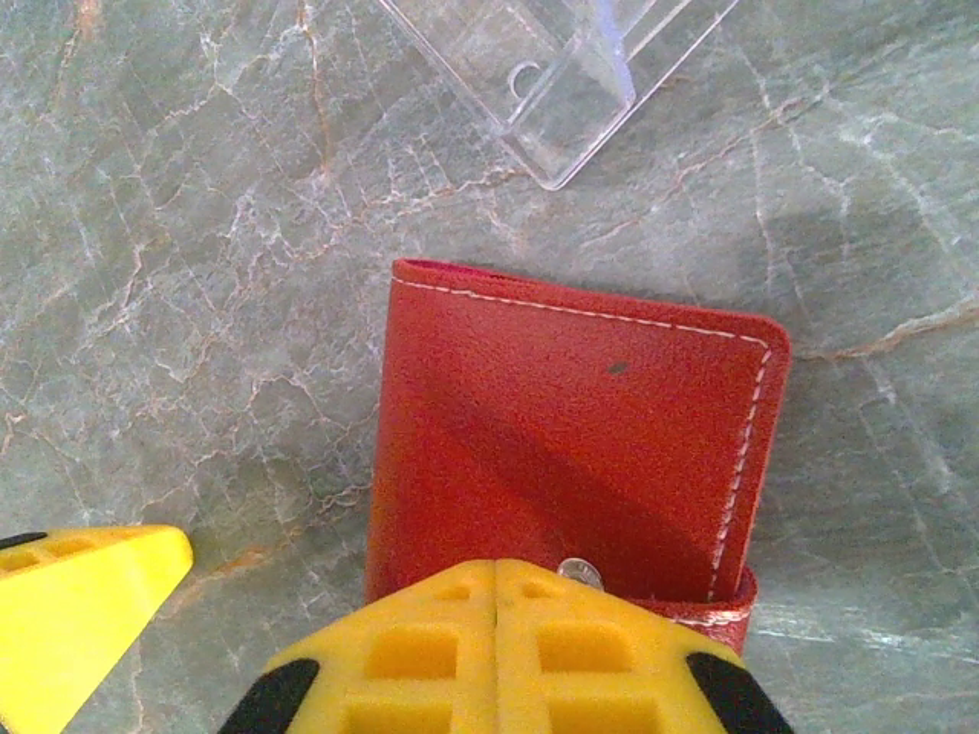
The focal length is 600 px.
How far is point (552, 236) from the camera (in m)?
0.119
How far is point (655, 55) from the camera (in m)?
0.106
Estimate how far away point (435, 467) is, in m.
0.114
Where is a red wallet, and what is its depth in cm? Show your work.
Pixel: (562, 421)
Endpoints: (380, 428), (762, 479)
Size in the image = √((762 − 380)² + (479 − 428)²) = 385 px
Real size ≈ 7.2 cm
Distance from the camera = focal length × real size ÷ size in the image = 600 × 7.2 ÷ 385 = 11.2 cm
